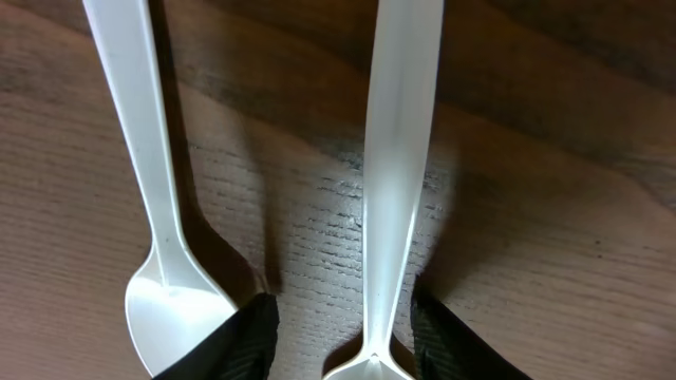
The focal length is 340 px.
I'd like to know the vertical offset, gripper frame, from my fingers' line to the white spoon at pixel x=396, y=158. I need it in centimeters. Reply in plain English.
Moving 4.8 centimetres up aligns it.
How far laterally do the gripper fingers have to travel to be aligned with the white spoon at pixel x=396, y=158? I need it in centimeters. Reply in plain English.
For the white spoon at pixel x=396, y=158: 1.2 centimetres to the right.
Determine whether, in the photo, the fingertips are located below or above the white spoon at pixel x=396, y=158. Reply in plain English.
In the photo, the fingertips are below the white spoon at pixel x=396, y=158.
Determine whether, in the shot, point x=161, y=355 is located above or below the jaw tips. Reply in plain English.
Point x=161, y=355 appears below the jaw tips in the shot.
